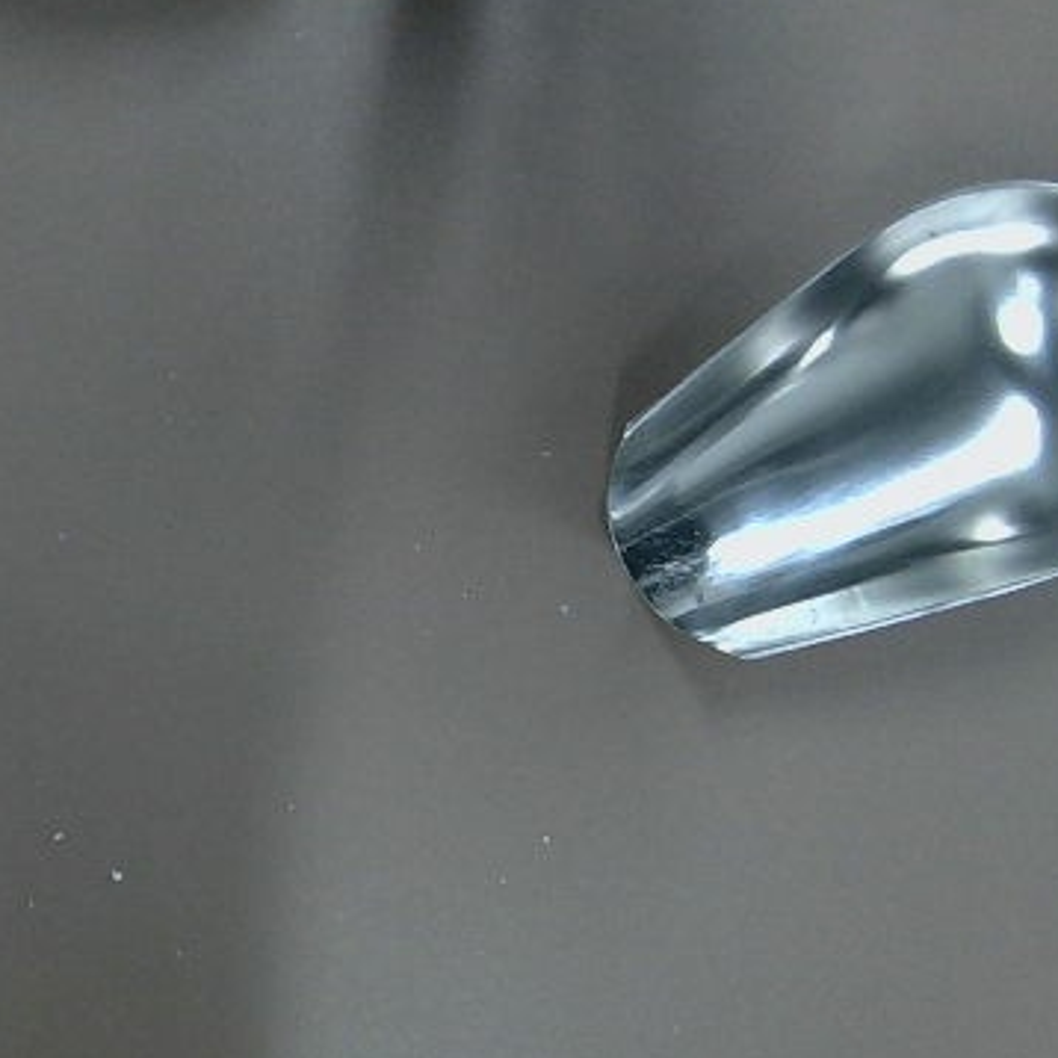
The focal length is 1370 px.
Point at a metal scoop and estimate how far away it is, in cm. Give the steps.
Location: (920, 418)
Edges: (905, 217), (1012, 590)
Span in pixels = √((1012 − 905)² + (590 − 217)²) = 388 px
Real span ≈ 9.7 cm
Distance = focal length × real span ÷ span in pixels = 1370 × 9.7 ÷ 388 = 34.2 cm
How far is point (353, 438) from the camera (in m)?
0.377
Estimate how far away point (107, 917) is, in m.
0.376
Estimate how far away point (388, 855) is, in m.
0.373
